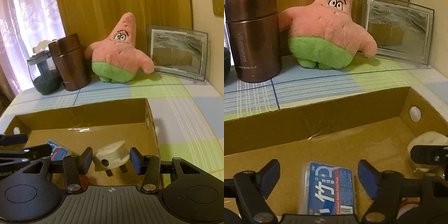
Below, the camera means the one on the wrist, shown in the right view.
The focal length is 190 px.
> The open cardboard box seen at 294,113 to the blue flat packet seen at 328,191, how far?
4.2 in
> Estimate depth: the brown metal flask seen at 253,36.
12.9 in
> what is distance of the blue flat packet seen at 328,191 to the camera
7.0 in
> I need to know which of pixel 245,2 and the open cardboard box seen at 294,113 is farther from the camera.
pixel 245,2
> What's the camera depth reading for pixel 369,132?
11.7 in
> What's the distance from my viewpoint to pixel 370,44?
16.9 in
> What's the distance between the brown metal flask seen at 253,36 and pixel 369,132?
11.1 in
